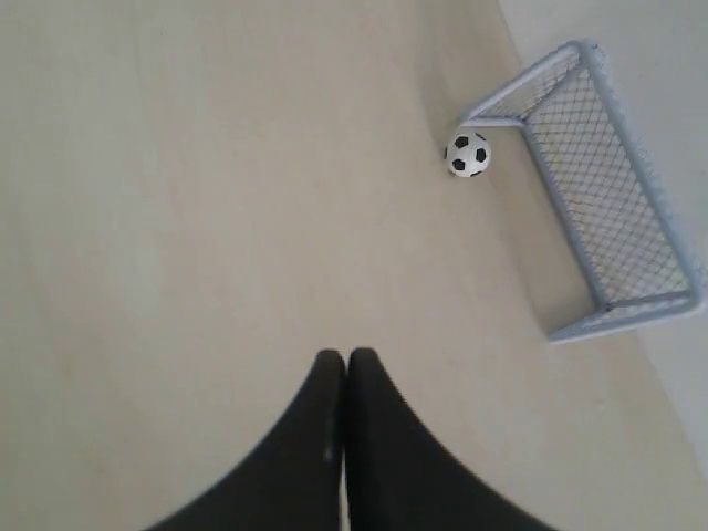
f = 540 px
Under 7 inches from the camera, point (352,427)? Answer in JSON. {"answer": true}
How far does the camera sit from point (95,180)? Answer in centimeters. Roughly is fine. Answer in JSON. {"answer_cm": 29}
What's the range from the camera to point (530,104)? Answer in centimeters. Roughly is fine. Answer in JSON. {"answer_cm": 49}
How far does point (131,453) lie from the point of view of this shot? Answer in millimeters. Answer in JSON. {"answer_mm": 261}
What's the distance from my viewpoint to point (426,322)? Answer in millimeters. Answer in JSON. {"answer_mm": 378}
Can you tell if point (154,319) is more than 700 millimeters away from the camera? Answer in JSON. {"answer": false}
